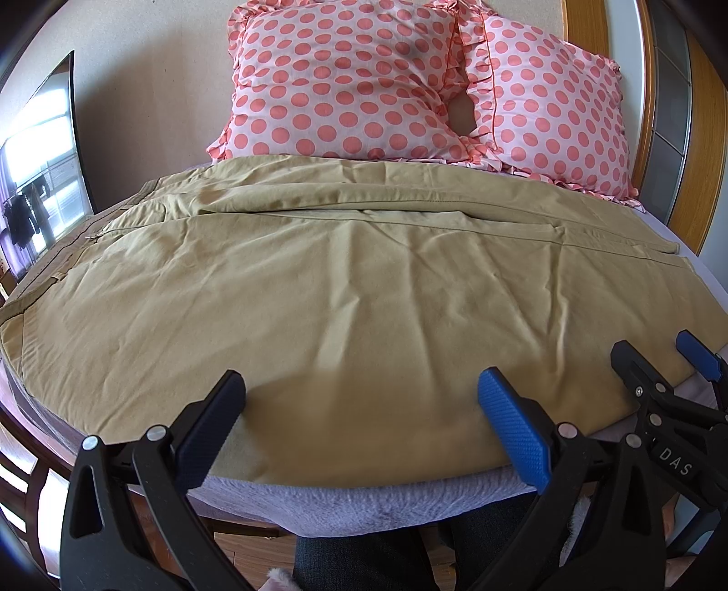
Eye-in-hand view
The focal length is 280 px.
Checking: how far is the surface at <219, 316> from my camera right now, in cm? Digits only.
14.3
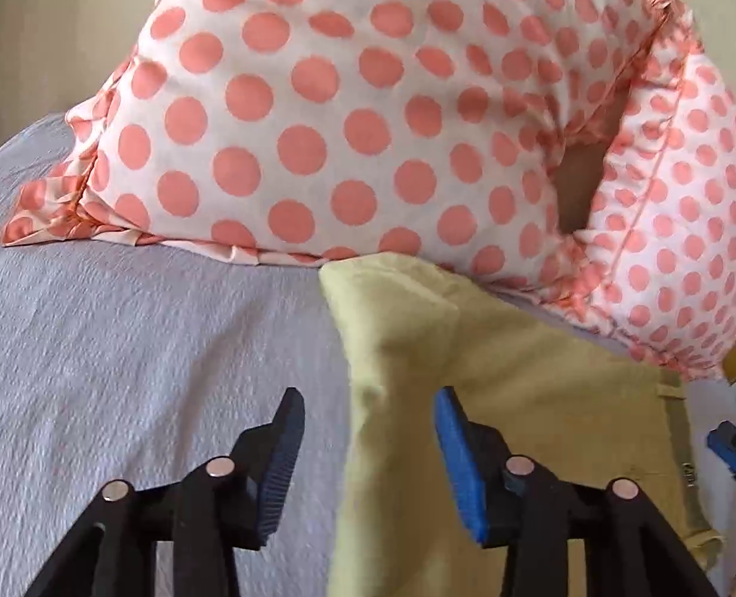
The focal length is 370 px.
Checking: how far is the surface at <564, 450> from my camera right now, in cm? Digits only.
17.6
